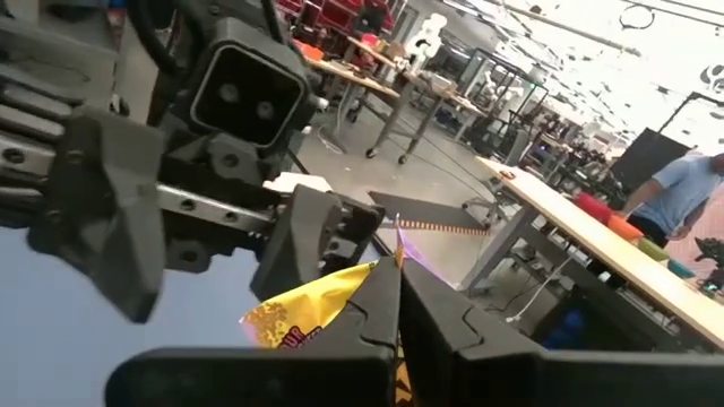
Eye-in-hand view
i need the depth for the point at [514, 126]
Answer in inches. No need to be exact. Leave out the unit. 197
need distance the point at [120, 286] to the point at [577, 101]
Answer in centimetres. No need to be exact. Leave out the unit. 555
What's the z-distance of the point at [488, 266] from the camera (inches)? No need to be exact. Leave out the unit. 97
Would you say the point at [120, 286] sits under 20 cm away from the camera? yes
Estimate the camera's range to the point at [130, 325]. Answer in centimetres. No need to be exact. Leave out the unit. 38
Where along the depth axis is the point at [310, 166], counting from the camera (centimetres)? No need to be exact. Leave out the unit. 308
